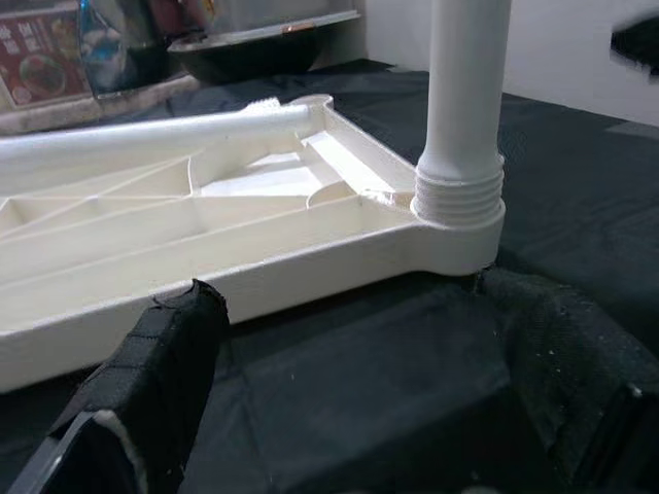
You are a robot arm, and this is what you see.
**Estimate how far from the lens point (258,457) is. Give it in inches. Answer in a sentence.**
Seen from the camera, point (258,457) lies at a depth of 6.4 inches.

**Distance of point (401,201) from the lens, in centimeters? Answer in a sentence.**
The range from the camera to point (401,201) is 24.6 centimeters.

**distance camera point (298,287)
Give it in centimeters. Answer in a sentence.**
Point (298,287) sits 21.0 centimeters from the camera.

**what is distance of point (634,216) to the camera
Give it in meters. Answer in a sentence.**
Point (634,216) appears at a camera distance of 0.271 meters.

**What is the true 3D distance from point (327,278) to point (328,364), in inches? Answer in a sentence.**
Point (327,278) and point (328,364) are 1.7 inches apart.

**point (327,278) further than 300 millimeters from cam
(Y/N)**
N.

